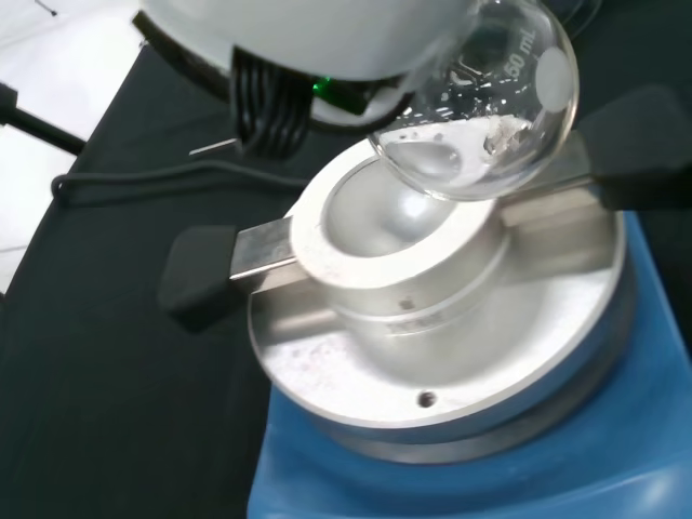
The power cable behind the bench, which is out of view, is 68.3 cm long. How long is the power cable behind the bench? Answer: 68.3 cm
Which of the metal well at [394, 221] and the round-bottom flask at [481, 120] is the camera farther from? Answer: The metal well.
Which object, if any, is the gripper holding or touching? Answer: A clear glass flask
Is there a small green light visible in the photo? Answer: Yes, a small green light is glowing near the top of the photo.
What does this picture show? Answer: A glass flask with some liquid and bits of solid in it is held over a round metal block with a hollow in its top, on a blue base beside a black surface.
